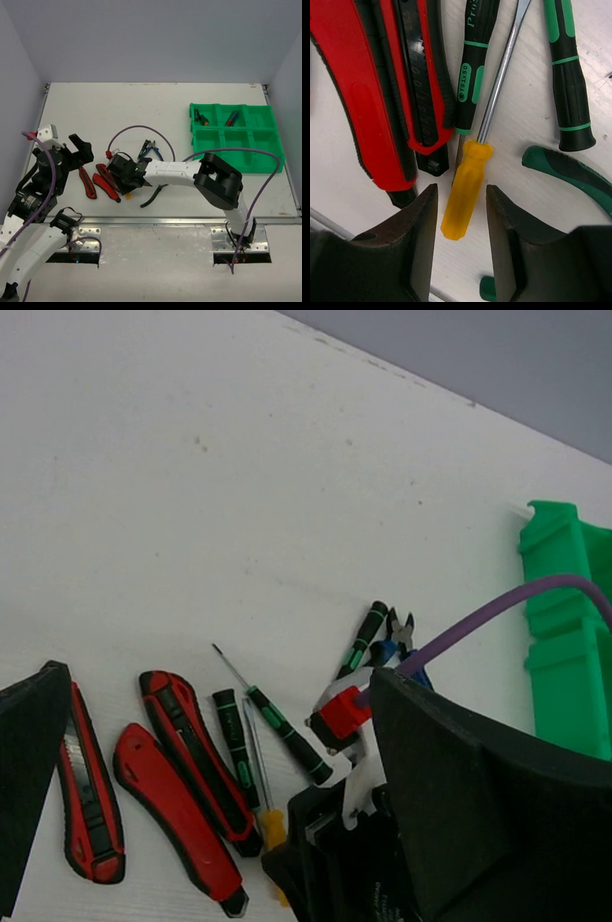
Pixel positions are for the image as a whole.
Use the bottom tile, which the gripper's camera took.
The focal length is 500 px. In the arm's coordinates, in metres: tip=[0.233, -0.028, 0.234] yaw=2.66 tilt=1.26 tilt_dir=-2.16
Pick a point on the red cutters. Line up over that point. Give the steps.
Red cutters: at (184, 801)
Spot straight below the gripper: (126, 752)
Offset right in the image: about 0.043 m
Offset up in the image: about -0.033 m
Image right, in the arm's axes = (cos(yaw), sin(yaw)) = (cos(2.66), sin(2.66)) = (-0.886, 0.463)
Image up, in the arm's axes = (-sin(yaw), cos(yaw)) = (-0.463, -0.886)
Move = offset right * image right + offset up * image up = 0.043 * (-0.886, 0.463) + (-0.033) * (-0.463, -0.886) = (-0.023, 0.049) m
New position = tip + move = (0.233, -0.028) + (-0.023, 0.049) = (0.210, 0.021) m
Distance to move = sqrt((-0.023)^2 + 0.049^2) = 0.054 m
Lined up to begin with (within 0.02 m)? 0.054 >= 0.02, so no
